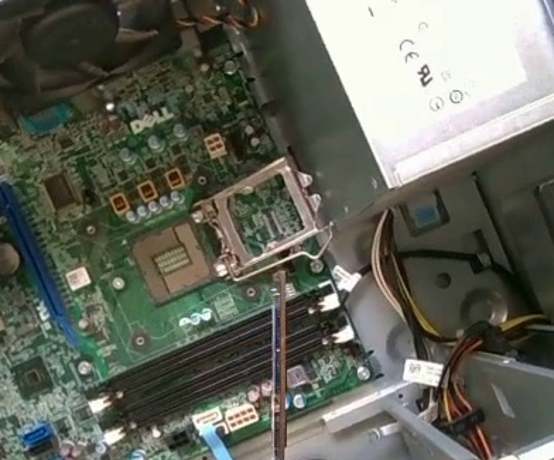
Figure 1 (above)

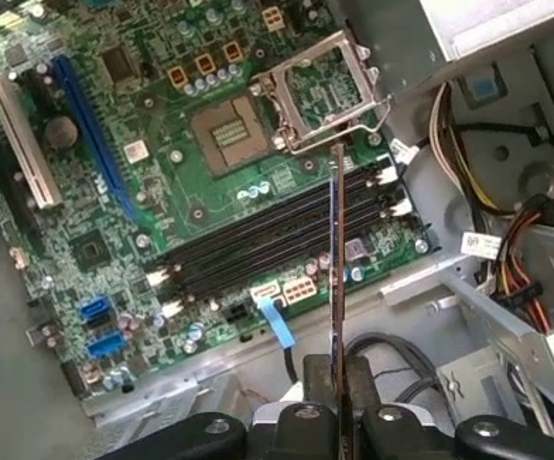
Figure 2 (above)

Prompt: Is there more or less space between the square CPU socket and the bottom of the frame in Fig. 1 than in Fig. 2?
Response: Less

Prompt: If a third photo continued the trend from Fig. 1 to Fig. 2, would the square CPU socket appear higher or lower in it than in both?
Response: Higher

